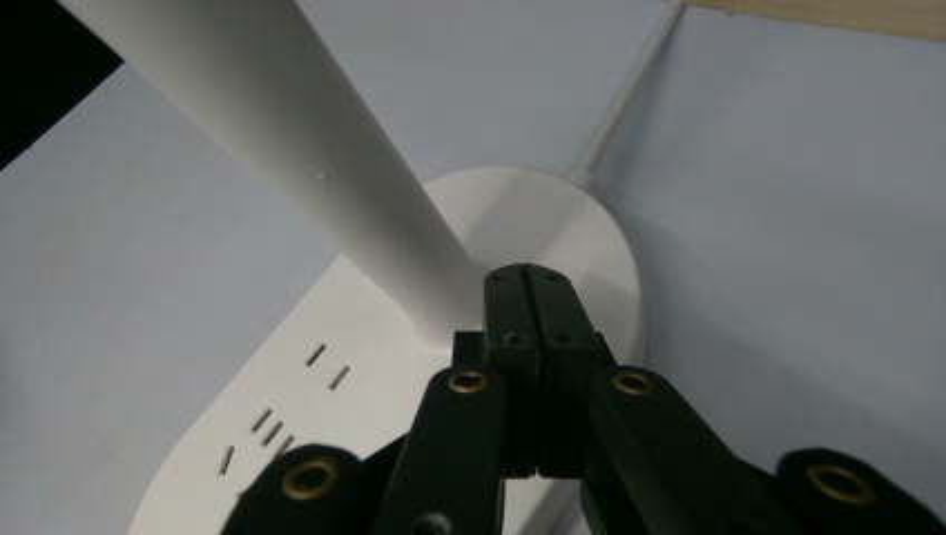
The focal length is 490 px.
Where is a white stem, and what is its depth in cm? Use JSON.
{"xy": [235, 59], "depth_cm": 6.2}
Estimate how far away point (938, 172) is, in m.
0.141
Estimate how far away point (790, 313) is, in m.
0.138
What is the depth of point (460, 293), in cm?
11.5
